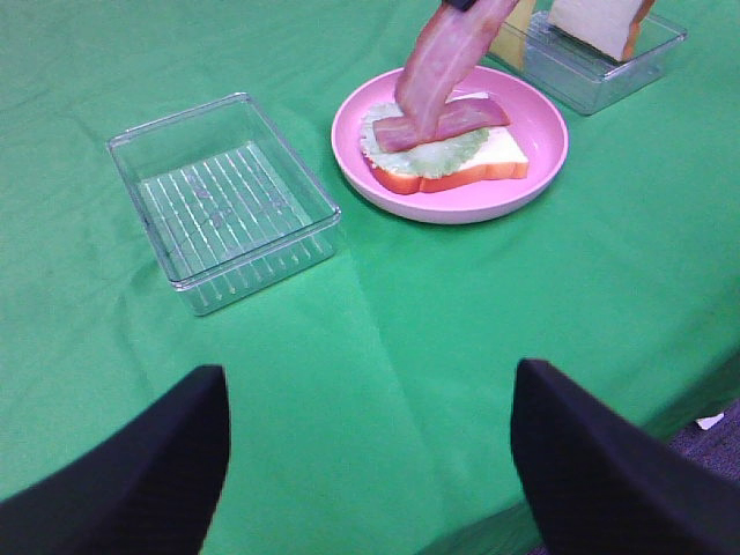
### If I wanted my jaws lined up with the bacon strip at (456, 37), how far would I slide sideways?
Something like 0.070 metres to the right.

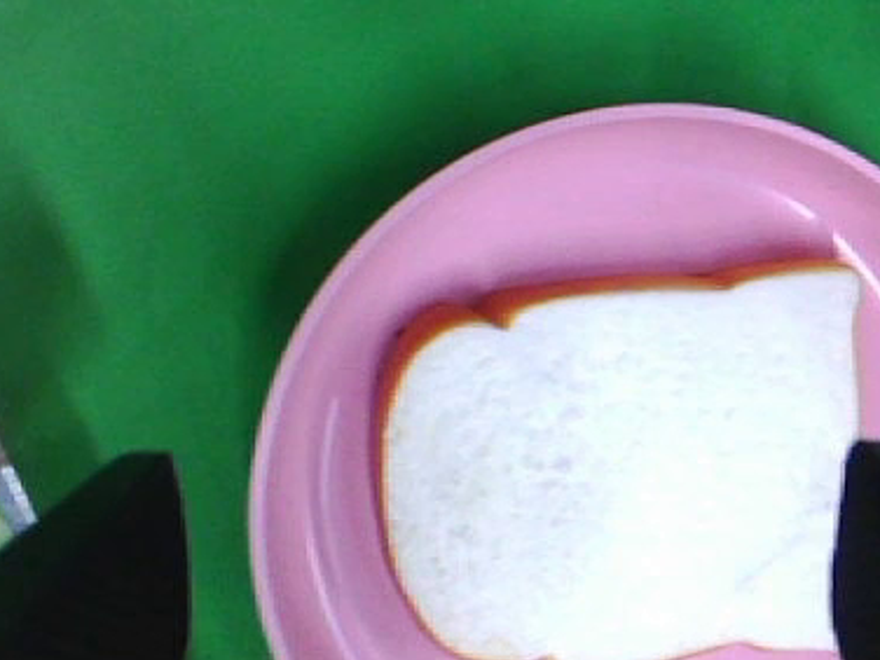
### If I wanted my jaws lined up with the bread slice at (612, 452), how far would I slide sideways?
Something like 0.030 metres to the right.

